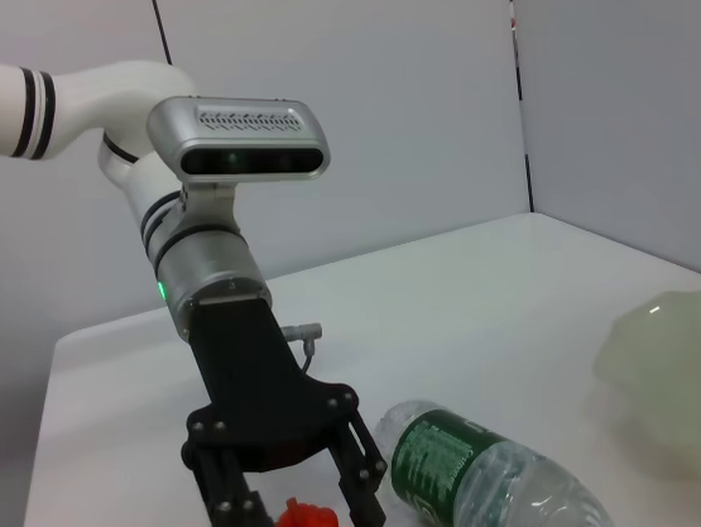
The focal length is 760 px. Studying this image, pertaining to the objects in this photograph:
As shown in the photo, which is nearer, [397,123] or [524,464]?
[524,464]

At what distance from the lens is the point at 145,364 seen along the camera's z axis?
2.451 ft

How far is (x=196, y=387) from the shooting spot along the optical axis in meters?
0.68

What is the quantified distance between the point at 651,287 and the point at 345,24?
0.44m

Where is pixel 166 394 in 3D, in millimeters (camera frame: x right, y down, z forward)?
(-161, 115, 677)

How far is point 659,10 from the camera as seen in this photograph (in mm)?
678

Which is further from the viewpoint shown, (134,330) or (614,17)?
(134,330)

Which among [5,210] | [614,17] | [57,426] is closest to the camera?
[57,426]

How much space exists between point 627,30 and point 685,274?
239 millimetres

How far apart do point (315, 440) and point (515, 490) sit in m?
0.10

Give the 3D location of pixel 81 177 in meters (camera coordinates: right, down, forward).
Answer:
(-0.293, -0.094, 0.847)

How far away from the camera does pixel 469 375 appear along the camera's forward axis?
61.5 centimetres

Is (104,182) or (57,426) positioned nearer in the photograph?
(57,426)

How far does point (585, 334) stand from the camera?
646 mm

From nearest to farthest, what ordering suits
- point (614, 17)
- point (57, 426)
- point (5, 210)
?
point (57, 426), point (614, 17), point (5, 210)

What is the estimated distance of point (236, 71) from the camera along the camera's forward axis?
85.6 cm

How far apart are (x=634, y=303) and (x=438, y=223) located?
1.094 ft

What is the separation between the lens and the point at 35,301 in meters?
0.87

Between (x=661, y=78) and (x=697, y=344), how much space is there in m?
0.28

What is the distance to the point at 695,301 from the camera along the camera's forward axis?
54.9cm

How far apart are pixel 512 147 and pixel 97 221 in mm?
508

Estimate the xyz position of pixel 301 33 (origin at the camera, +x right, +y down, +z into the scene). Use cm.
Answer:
(-5.5, -25.8, 86.1)

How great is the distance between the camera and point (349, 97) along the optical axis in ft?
2.94
